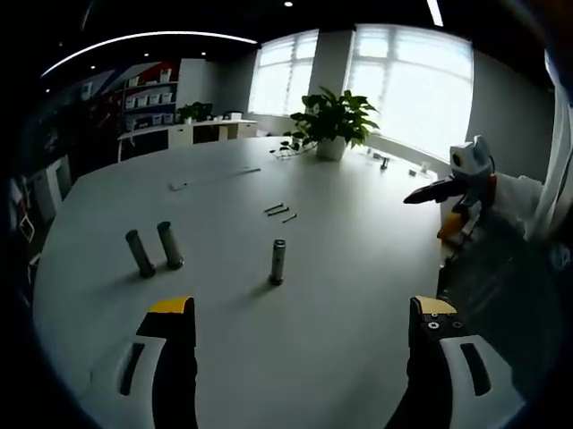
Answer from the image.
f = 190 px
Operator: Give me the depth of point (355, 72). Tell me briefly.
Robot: Point (355, 72) appears at a camera distance of 2.066 metres.
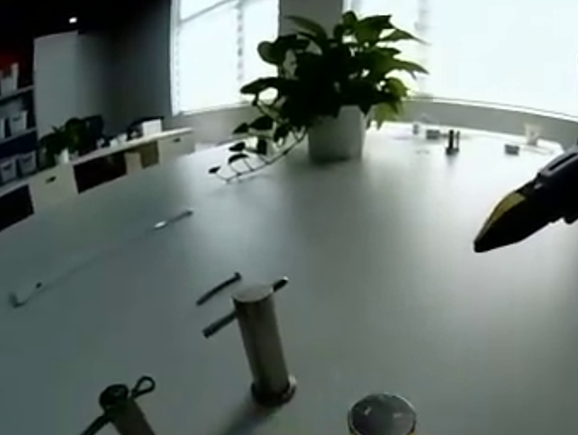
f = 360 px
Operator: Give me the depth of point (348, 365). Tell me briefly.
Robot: Point (348, 365) appears at a camera distance of 0.198 metres.
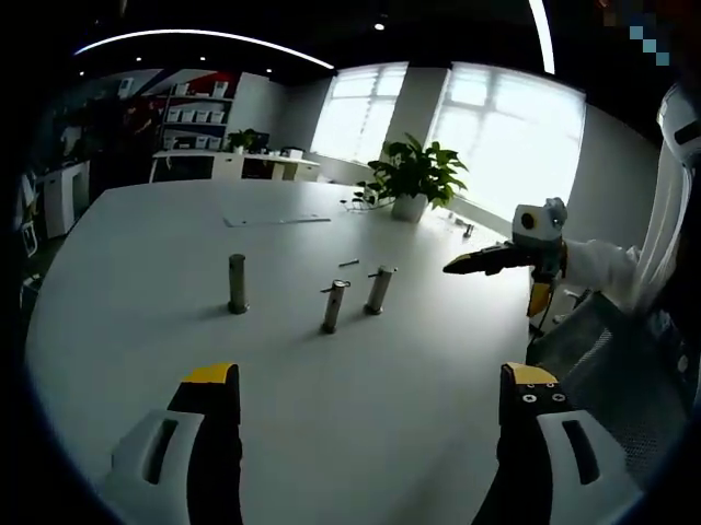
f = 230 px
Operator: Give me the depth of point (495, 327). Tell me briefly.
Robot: Point (495, 327) appears at a camera distance of 0.358 metres.
